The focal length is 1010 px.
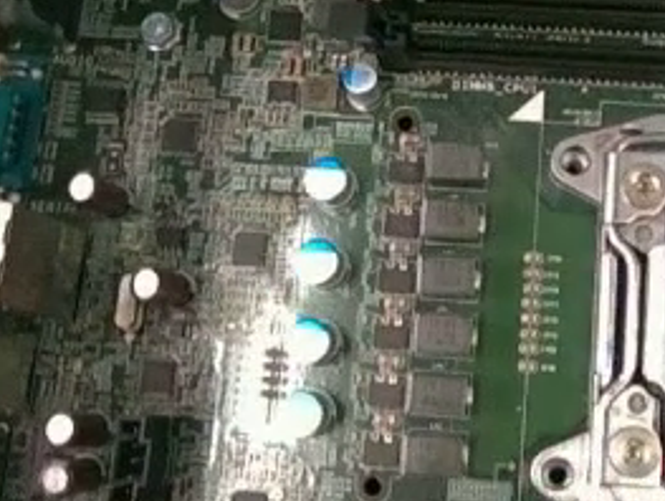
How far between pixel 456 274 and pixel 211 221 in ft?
0.16

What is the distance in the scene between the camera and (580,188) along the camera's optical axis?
18.1 centimetres

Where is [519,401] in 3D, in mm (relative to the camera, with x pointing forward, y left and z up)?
(179, -34, -27)

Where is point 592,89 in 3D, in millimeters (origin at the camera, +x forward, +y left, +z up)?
(184, -49, 30)

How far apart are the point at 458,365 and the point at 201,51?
3.13 inches

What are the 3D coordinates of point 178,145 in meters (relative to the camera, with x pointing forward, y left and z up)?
(0.199, 0.029, 0.020)

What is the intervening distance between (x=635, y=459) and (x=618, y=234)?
1.55 inches

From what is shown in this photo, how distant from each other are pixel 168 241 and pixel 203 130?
0.02 m

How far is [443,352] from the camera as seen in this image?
0.585 ft

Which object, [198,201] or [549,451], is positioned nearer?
[549,451]

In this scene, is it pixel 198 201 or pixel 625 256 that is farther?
pixel 198 201

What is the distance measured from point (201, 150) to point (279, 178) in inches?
0.65

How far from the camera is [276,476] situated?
186 millimetres

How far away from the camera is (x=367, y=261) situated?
18.8 centimetres

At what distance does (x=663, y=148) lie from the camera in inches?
6.98

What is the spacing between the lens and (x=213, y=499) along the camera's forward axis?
0.614 ft

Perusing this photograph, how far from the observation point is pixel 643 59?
0.594 feet

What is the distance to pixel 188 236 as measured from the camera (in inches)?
7.70

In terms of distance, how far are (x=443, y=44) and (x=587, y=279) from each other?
0.05 m

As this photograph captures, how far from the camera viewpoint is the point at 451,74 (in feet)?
0.62
